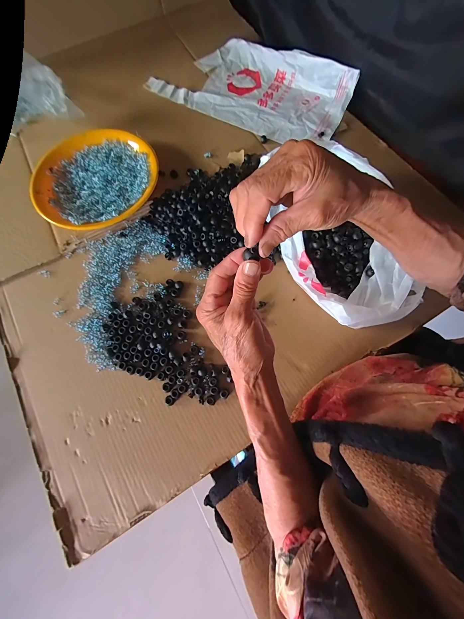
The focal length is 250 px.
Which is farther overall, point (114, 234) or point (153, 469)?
point (114, 234)

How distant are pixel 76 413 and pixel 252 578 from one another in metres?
0.338

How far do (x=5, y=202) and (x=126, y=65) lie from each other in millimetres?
465

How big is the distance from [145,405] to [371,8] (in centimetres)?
81.2

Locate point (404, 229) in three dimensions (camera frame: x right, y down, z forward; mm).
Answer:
(169, -79, 244)

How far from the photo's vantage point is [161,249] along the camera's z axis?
0.474 m

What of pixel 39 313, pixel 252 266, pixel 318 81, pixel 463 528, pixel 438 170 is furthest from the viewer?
pixel 318 81

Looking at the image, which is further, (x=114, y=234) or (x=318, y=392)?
(x=114, y=234)

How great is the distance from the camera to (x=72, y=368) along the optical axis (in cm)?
40.9

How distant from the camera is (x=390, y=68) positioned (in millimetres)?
482

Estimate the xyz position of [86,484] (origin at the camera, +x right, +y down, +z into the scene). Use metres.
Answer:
(-0.209, 0.252, 0.358)

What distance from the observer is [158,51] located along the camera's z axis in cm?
64.5

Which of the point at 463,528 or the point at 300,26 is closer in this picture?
the point at 463,528

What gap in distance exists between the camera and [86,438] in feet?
1.238

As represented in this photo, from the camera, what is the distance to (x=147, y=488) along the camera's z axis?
1.162 ft

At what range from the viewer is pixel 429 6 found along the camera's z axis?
15.74 inches

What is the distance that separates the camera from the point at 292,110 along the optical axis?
1.897 feet

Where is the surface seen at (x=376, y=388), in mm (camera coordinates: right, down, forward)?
(163, 90, 280)

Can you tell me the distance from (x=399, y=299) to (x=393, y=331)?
0.062 m

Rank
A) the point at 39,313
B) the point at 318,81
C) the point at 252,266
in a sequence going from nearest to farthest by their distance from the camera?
the point at 252,266 → the point at 39,313 → the point at 318,81

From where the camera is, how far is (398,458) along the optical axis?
0.169m

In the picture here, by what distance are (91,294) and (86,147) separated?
33.0 centimetres
